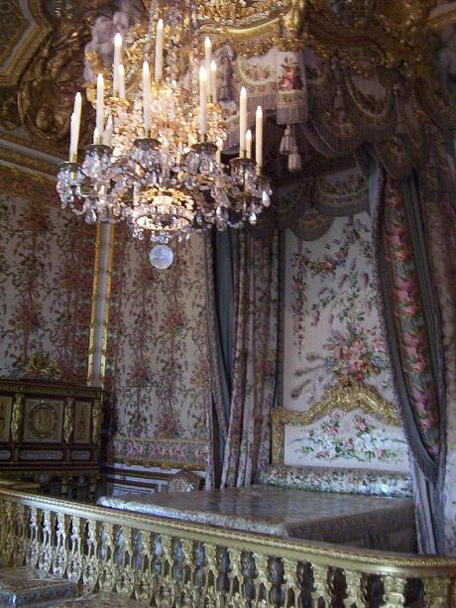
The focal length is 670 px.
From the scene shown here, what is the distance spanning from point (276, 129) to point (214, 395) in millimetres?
1855

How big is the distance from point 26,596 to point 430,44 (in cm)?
354

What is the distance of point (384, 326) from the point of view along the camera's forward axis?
368cm

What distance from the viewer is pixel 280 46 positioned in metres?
3.15

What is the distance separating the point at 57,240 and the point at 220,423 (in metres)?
2.42

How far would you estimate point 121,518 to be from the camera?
2.79m

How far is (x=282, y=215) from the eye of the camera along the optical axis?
4.88m

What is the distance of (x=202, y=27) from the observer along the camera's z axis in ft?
11.0

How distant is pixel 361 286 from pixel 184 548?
2620 mm

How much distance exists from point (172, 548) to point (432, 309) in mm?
1945

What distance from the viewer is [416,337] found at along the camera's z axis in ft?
11.9

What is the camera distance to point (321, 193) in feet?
15.7

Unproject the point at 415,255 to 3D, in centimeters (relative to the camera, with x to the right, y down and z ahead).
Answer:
(105, -27, 372)

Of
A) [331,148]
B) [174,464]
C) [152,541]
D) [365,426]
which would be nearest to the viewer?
[152,541]

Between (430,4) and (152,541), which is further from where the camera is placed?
(430,4)

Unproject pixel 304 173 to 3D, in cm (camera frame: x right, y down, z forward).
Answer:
(55, -93, 478)

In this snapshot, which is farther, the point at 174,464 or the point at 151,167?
the point at 174,464

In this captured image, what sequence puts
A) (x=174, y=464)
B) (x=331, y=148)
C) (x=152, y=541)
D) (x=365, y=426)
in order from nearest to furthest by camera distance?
(x=152, y=541)
(x=331, y=148)
(x=365, y=426)
(x=174, y=464)

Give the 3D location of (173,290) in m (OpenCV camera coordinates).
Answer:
(-0.47, -0.12, 5.80)

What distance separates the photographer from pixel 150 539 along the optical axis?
8.89 feet

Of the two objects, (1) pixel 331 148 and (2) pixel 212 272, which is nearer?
(1) pixel 331 148

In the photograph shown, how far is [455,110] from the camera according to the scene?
394cm

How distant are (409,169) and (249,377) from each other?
1.85 m
